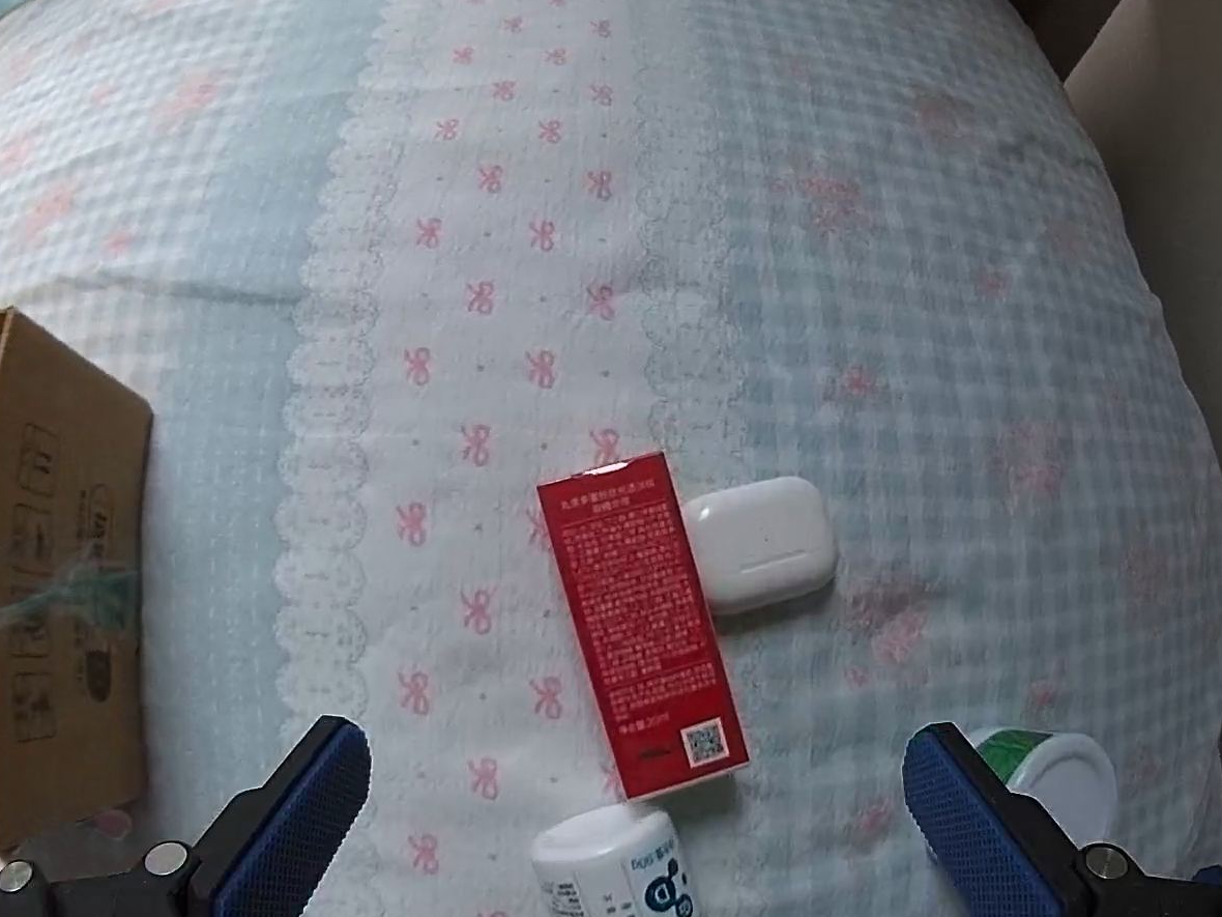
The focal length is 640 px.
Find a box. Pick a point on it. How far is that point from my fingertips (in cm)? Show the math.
Where the fingertips would meet: at (636, 712), depth ≈ 13.1 cm
Box: at (613, 520), depth ≈ 19.3 cm
Ahead = object depth − fingertip depth = 19.3 − 13.1 = 6.2 cm
Right of the fingertips ≈ -0.7 cm
Down from the fingertips ≈ -4.2 cm
Total distance = √(ahead² + right² + down²) = √(6.2² + (-0.7)² + (-4.2)²) = 7.5 cm
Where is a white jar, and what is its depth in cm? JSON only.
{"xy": [618, 889], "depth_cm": 17.4}
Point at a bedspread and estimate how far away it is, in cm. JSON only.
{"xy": [429, 216], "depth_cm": 23.5}
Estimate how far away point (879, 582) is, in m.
0.241
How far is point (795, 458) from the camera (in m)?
0.244
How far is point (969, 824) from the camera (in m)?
0.084
